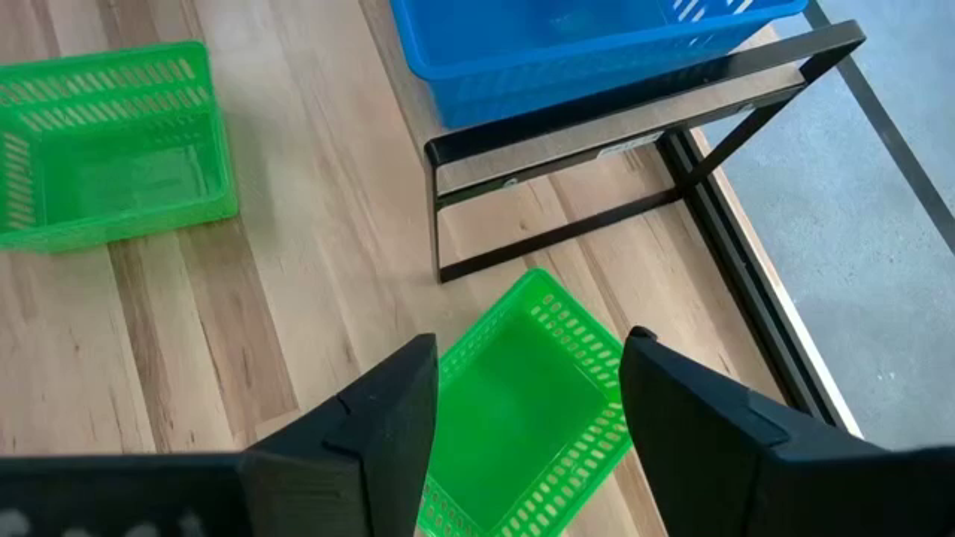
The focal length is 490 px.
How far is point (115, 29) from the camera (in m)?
0.37
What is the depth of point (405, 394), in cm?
7.5
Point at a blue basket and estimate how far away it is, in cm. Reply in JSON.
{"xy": [552, 61], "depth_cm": 17.2}
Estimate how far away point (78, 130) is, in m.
0.34
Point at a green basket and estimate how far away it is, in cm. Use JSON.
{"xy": [114, 154], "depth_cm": 34.6}
